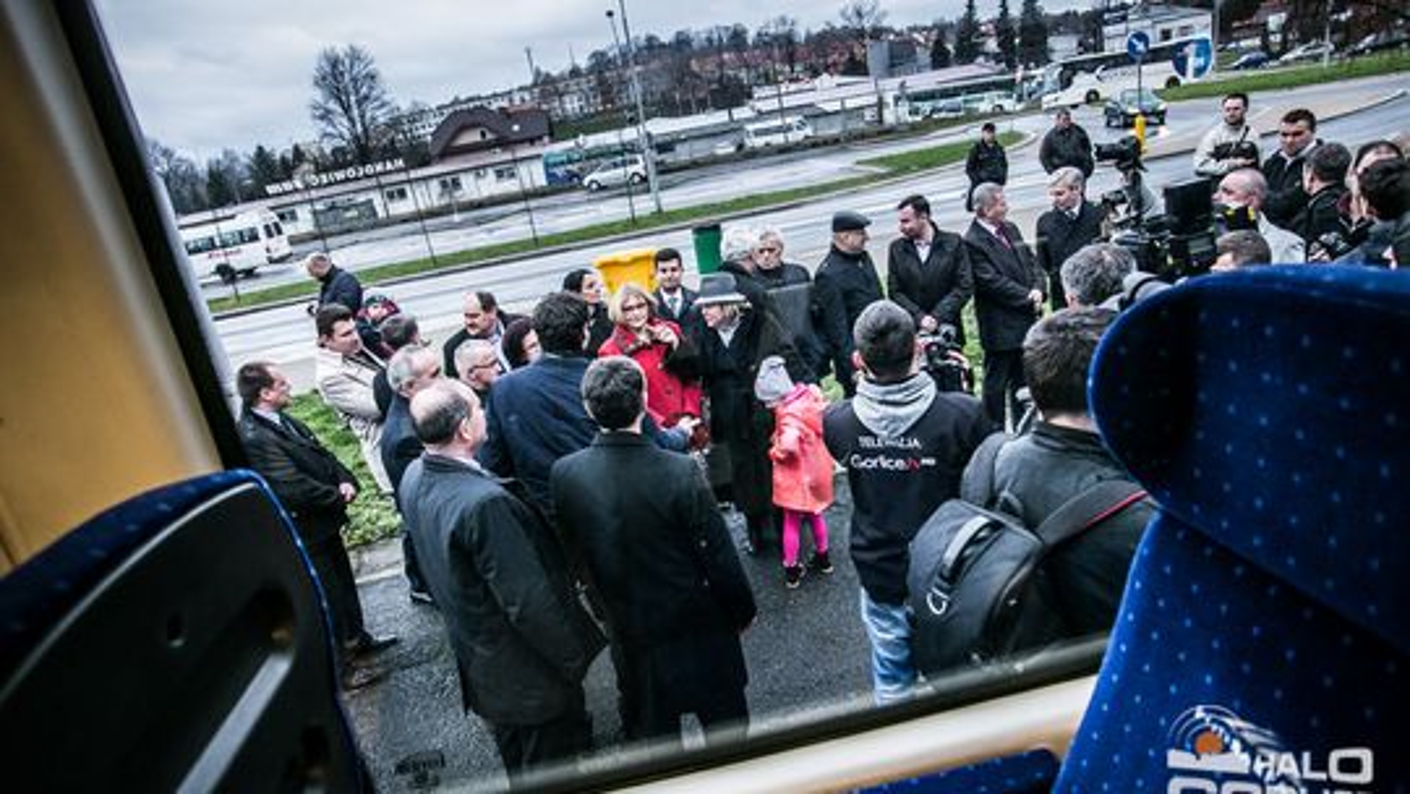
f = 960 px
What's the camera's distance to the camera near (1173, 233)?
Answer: approx. 4.57 m
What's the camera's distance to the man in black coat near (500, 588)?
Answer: approx. 3.50 m
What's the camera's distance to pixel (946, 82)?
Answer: approx. 4.47 m
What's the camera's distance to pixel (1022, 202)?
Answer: approx. 6.20 m
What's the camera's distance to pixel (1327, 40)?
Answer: approx. 4.01 m
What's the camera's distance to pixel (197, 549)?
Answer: approx. 1.60 m
